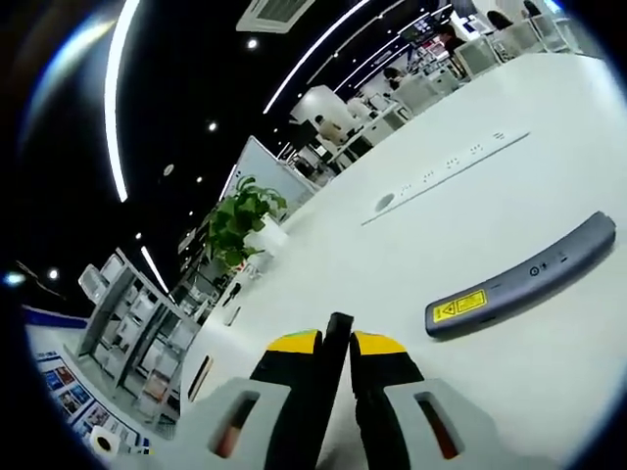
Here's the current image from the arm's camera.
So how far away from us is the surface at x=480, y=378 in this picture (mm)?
approx. 69 millimetres
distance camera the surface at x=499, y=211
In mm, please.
approx. 130 millimetres
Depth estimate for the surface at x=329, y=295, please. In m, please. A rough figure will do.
approx. 0.26 metres
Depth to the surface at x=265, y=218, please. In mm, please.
approx. 709 millimetres
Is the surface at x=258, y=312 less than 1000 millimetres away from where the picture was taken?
yes
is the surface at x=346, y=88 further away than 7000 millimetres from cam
no
